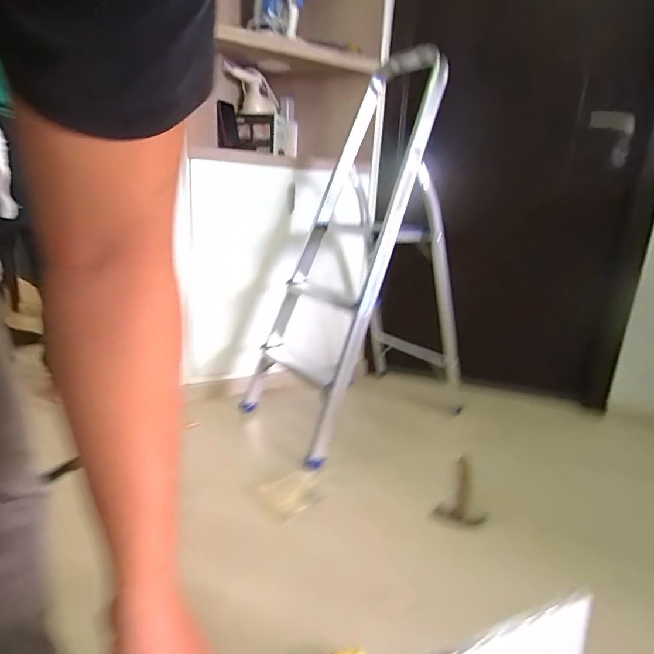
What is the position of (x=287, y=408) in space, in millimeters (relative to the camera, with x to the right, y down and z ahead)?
(-135, 284, 1514)

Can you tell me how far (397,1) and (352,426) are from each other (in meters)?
1.57

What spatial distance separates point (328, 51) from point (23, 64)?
1619 millimetres

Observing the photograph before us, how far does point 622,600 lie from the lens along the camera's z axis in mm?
1259

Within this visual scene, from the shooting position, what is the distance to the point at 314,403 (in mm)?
1515

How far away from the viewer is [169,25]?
0.22 m

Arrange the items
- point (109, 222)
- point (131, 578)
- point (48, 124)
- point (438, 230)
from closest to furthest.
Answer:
point (48, 124)
point (109, 222)
point (131, 578)
point (438, 230)

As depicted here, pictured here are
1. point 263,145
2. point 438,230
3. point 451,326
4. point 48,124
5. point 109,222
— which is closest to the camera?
point 48,124

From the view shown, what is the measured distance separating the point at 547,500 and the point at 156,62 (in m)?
1.75

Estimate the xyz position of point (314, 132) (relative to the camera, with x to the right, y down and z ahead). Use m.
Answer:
(-0.048, -0.721, 1.620)

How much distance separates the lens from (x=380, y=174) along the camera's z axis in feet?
5.37

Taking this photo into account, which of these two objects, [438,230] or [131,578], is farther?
[438,230]

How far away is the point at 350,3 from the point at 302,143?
489 millimetres

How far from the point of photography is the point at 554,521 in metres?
1.49

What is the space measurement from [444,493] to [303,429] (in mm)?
504

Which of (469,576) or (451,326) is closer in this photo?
(469,576)

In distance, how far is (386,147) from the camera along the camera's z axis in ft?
5.25

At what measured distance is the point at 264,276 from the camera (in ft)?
5.25

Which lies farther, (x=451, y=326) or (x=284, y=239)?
(x=284, y=239)

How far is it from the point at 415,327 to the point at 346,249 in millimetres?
378

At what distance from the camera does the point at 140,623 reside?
282 mm

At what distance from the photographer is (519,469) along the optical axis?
5.260ft

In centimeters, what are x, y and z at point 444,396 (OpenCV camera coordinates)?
(44.0, 26.1, 163.6)
